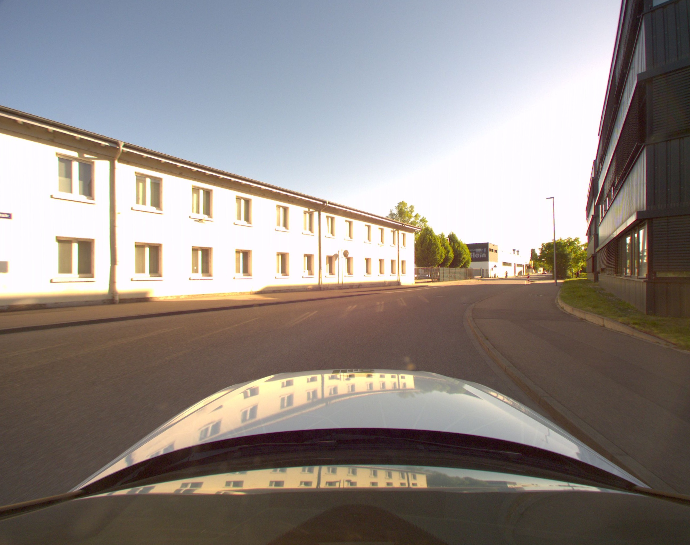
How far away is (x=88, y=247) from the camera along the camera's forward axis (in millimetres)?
10384

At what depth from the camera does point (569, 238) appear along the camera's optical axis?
5413 centimetres

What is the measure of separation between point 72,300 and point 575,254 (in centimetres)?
6749

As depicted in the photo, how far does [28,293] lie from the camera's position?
8916 millimetres

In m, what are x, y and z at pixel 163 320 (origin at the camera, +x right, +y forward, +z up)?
(-5.63, 7.81, -1.48)

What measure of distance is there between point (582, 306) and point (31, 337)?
49.1 ft

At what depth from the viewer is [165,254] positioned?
470 inches

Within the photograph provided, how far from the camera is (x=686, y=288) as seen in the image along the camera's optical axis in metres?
6.38

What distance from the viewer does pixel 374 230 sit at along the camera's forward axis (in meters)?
24.7

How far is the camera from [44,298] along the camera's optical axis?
9.20 m

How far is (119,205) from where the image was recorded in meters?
10.8

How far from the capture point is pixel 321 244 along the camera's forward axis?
1938 cm

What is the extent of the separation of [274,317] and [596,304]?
1053 centimetres

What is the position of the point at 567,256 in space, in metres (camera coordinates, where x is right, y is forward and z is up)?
(42.61, 50.60, 2.85)

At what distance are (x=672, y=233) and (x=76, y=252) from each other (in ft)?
62.4

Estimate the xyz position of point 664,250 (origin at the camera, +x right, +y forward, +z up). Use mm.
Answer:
(7994, 6552, 526)

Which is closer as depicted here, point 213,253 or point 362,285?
point 213,253

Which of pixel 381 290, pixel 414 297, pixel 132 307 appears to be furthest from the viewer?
pixel 381 290

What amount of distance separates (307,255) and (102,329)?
12880mm

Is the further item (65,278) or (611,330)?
(65,278)

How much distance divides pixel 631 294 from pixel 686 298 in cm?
224

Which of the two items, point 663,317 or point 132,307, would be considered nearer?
point 663,317

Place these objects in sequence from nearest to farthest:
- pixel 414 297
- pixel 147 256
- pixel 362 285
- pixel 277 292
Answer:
pixel 147 256, pixel 414 297, pixel 277 292, pixel 362 285
